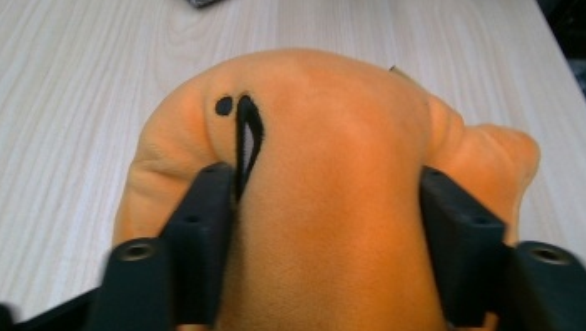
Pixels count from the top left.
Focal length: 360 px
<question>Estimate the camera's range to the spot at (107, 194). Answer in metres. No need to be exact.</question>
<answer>0.19 m</answer>
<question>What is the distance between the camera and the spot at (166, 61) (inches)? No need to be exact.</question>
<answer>9 in</answer>
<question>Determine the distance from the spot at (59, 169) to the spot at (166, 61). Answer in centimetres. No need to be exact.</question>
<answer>9 cm</answer>
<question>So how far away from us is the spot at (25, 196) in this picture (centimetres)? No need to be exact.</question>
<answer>19 cm</answer>
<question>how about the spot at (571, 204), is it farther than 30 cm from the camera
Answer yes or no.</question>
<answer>no</answer>
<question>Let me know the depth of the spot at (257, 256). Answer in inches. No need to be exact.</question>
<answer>3 in</answer>
